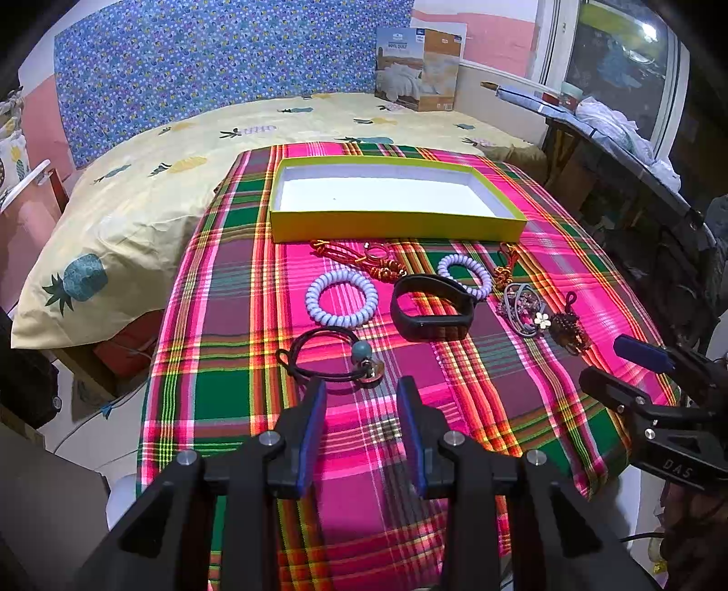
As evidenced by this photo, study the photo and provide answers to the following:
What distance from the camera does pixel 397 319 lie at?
197 mm

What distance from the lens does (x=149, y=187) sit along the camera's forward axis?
46.7 cm

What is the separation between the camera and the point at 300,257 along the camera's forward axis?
0.240 metres

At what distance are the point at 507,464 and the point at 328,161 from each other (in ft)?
1.221

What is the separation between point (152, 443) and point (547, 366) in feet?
0.949

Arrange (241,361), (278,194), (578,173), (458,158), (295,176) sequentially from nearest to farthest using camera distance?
(241,361), (278,194), (295,176), (458,158), (578,173)

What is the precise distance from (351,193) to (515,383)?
273mm

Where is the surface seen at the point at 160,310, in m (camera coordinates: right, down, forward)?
(-0.459, -0.004, 0.525)

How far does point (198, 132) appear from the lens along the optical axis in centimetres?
77.2

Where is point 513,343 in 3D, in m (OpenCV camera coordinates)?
(0.123, 0.025, 0.201)

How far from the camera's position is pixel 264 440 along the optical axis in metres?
0.076

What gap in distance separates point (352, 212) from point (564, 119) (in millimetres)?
661

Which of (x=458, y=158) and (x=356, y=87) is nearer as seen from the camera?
(x=458, y=158)

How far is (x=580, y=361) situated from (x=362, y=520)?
0.723 ft

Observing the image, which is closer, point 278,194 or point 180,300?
point 180,300

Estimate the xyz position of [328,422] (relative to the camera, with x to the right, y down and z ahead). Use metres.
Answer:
(-0.018, 0.064, 0.153)

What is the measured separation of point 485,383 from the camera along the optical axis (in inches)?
6.93

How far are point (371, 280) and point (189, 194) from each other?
46.4 centimetres

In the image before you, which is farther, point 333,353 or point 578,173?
point 578,173

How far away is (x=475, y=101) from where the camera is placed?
114.9 cm

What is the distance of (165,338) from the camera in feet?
0.569

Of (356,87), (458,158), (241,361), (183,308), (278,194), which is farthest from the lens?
(356,87)

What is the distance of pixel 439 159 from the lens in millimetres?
451
